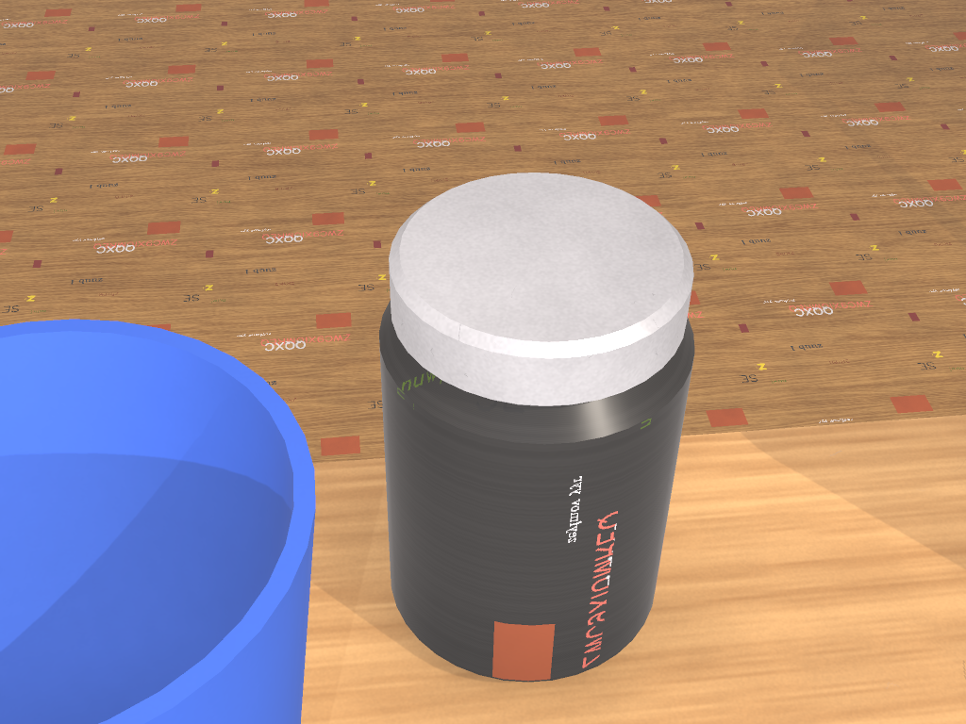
Query: How far away from the viewer does the jar at (532, 419) sit?
Result: 228 millimeters
Query: How far away from the viewer does the point at (415, 625) sit?
Result: 281 millimeters
Query: How far away from the viewer does the point at (641, 34) sit?
Result: 2179 millimeters
